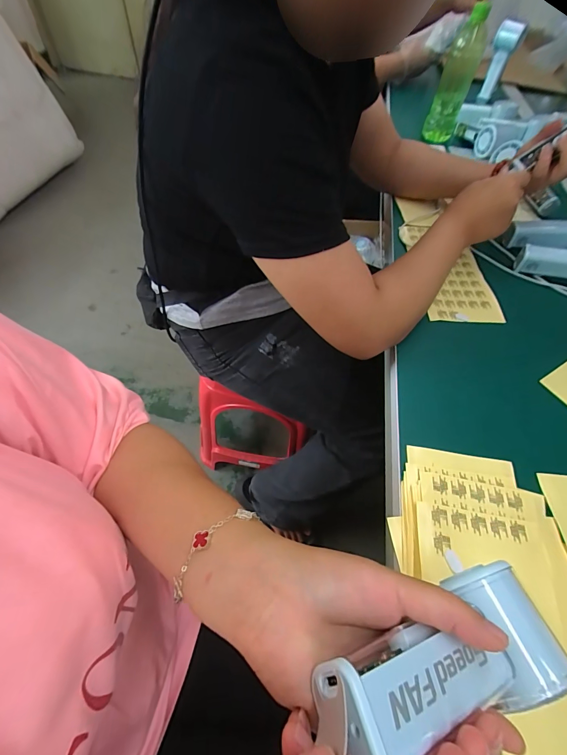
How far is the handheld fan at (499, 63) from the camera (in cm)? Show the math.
Endpoints: (517, 20), (476, 102)
True span ≈ 23.3 cm
Apparent span = √((517 − 476)² + (102 − 20)²) = 92 px
Focal length ≈ 330 px
Distance from the camera = focal length × true span ÷ apparent span = 330 × 23.3 ÷ 92 = 83.6 cm
